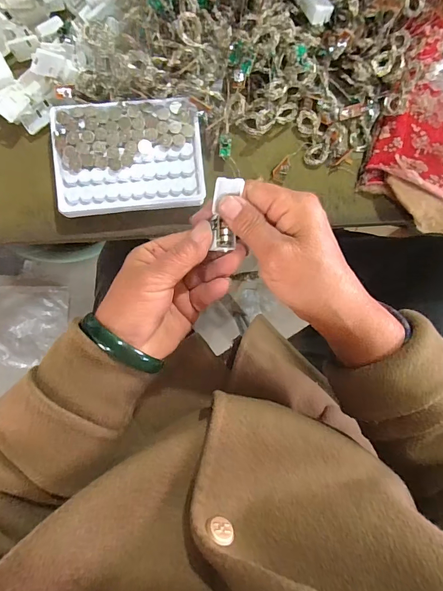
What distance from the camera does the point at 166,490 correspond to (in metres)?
0.216

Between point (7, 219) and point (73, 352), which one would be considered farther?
point (7, 219)

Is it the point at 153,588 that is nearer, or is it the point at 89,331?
the point at 153,588

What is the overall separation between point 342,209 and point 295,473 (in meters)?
0.238

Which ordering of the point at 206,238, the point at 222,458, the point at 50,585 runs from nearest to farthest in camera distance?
the point at 50,585, the point at 222,458, the point at 206,238

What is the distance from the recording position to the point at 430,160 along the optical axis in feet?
1.091

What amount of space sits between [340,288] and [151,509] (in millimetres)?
179

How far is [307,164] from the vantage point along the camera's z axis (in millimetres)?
340

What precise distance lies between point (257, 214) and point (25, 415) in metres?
0.214

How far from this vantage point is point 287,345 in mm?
456

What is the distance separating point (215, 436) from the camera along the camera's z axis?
9.07 inches

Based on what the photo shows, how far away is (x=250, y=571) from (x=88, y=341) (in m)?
0.164

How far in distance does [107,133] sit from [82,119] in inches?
1.01

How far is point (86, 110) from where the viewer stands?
304mm

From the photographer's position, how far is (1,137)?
32.0 cm

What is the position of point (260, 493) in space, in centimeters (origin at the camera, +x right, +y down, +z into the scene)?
(2.4, 12.3, 22.1)

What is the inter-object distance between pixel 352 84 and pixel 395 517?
35.2cm

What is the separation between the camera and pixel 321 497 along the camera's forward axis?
20.8cm

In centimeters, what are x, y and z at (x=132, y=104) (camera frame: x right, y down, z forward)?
(-7.9, -16.9, 30.8)

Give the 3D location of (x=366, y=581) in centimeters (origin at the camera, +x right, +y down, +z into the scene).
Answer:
(6.7, 13.3, 16.8)

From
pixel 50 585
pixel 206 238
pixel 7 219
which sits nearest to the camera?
pixel 50 585

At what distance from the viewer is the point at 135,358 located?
25.5 centimetres

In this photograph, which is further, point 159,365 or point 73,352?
point 159,365
